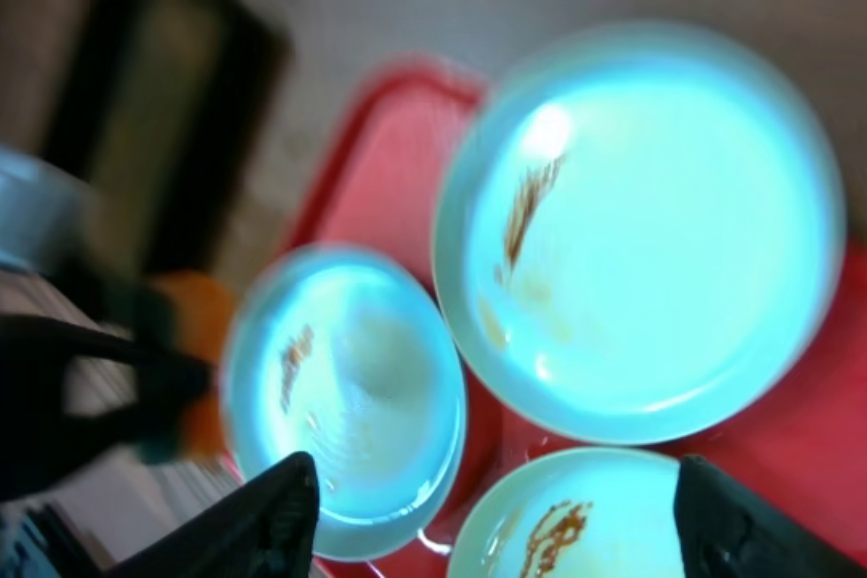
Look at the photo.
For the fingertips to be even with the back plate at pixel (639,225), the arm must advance 166 mm.
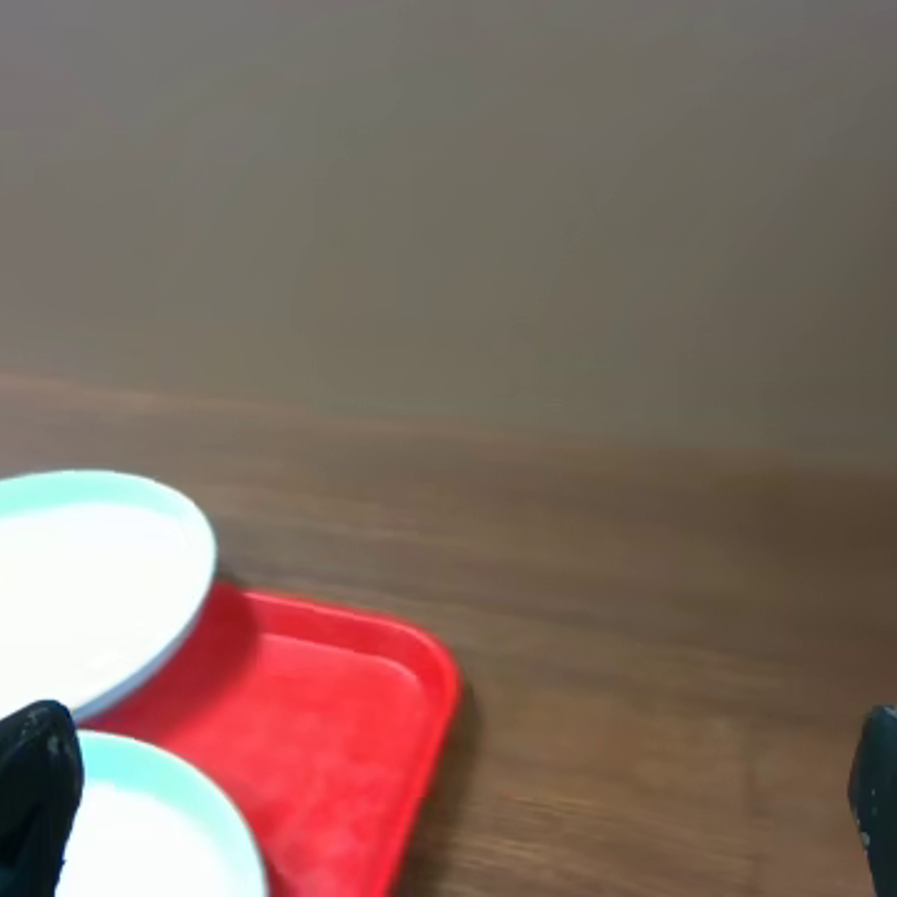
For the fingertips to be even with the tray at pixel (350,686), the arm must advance 212 mm.
